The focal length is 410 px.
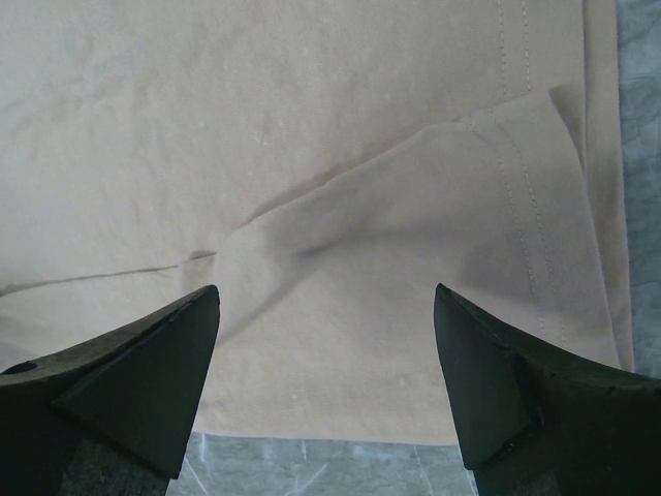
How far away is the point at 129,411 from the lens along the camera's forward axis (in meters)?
0.086

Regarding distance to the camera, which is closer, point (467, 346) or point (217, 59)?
point (467, 346)

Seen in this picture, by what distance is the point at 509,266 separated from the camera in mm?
153

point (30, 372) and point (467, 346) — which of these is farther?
point (467, 346)

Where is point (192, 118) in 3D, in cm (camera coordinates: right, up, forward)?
(-6.6, 5.8, 18.4)

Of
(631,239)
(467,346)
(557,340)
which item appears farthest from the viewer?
(557,340)

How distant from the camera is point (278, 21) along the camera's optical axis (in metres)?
0.153

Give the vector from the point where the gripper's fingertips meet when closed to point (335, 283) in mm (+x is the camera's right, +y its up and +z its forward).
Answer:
(4, 1, 37)

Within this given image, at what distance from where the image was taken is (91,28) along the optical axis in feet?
0.614

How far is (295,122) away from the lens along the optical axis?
165 mm

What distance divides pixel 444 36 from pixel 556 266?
3.52 inches

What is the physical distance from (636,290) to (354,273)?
0.344 feet

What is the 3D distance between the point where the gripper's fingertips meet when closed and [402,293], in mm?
42

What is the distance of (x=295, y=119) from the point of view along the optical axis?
165mm

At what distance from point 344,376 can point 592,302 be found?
11.6cm

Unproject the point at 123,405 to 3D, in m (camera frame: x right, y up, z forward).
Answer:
(-0.045, -0.033, 0.084)

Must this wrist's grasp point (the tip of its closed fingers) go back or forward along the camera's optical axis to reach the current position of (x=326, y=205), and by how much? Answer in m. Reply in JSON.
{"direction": "forward", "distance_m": 0.024}

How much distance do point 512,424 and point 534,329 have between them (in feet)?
0.293

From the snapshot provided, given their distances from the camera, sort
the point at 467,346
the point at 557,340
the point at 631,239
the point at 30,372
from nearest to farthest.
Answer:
the point at 30,372 → the point at 467,346 → the point at 631,239 → the point at 557,340

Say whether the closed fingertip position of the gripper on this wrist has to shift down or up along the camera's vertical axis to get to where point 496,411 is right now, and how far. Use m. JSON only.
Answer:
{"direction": "down", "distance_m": 0.018}

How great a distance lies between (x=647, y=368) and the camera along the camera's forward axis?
14.8 cm

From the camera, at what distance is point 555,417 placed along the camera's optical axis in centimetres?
6.4

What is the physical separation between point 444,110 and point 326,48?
0.049 m

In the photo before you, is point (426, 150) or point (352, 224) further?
point (352, 224)

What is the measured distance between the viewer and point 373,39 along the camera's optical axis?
142 millimetres

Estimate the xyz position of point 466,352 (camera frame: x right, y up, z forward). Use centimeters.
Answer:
(3.4, -2.9, 10.9)

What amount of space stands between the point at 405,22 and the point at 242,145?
84 mm
